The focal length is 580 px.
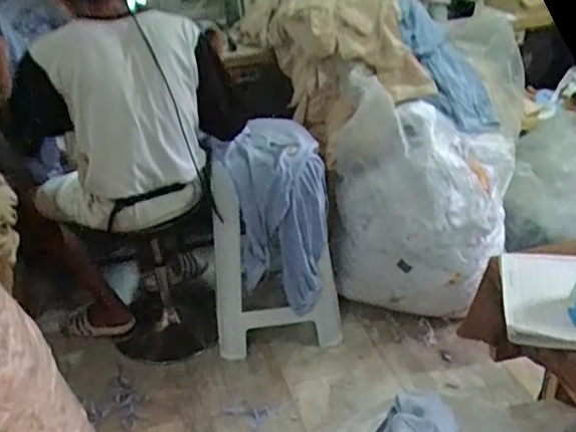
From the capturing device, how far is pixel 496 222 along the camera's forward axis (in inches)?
70.31

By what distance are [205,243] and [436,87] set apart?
1053 mm

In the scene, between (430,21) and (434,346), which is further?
(430,21)

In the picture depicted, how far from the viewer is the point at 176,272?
2303 millimetres

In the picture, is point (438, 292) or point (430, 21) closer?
point (438, 292)

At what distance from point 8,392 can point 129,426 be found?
0.795m

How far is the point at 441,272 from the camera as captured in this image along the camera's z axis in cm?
181.6

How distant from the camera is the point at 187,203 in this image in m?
1.657

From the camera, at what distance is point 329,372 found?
5.752ft

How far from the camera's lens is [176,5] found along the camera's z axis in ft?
7.932

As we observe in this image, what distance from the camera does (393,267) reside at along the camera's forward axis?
1809 mm

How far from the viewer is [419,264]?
1.788 meters

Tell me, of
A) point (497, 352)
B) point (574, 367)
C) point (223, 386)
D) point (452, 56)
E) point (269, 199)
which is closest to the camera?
point (574, 367)

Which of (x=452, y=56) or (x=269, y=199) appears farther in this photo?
(x=452, y=56)

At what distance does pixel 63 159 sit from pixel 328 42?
35.85 inches

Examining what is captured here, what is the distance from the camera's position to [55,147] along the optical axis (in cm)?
174.5

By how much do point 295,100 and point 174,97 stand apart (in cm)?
80.0

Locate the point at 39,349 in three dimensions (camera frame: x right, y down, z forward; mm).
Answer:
(-427, 229, 1005)

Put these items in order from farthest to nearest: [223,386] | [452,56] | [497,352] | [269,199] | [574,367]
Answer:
[452,56] > [223,386] > [269,199] > [497,352] > [574,367]

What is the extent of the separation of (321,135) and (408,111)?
1.512 feet

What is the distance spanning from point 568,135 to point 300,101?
94.4cm

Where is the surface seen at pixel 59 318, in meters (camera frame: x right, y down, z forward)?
(-0.773, 0.349, 1.979)

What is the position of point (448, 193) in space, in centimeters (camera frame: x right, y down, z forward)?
(48.4, -6.8, 175.8)
